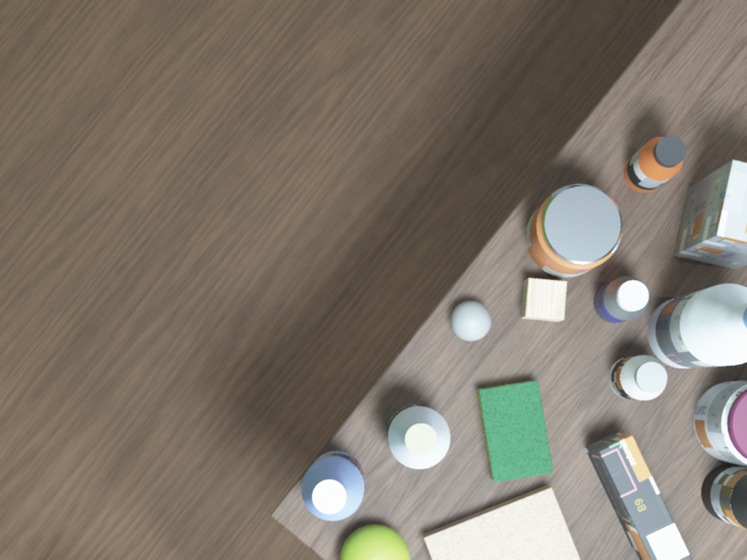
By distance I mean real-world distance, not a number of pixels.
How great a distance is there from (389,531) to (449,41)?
1010 millimetres

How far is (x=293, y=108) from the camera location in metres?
2.116

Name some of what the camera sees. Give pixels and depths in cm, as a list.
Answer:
- jar (574,230): 130.5 cm
- bottle (333,485): 117.4 cm

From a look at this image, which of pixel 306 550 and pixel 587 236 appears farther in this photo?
pixel 306 550

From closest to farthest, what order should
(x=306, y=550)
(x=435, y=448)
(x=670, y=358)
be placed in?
(x=435, y=448), (x=670, y=358), (x=306, y=550)

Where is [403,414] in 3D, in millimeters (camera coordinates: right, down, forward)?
(29, 131, 1286)

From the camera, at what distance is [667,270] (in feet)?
4.667

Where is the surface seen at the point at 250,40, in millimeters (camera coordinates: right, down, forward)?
(-198, -385, 2125)

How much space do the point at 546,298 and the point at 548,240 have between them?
0.312ft

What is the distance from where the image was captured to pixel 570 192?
4.293ft

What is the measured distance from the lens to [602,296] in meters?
1.360

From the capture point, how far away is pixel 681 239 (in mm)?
1397

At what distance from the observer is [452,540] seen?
53.70 inches

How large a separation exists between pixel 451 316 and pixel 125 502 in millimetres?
875

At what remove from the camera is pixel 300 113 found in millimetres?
2115

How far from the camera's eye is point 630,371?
4.340 ft

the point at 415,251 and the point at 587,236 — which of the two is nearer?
the point at 587,236

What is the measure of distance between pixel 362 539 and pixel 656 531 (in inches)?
11.56
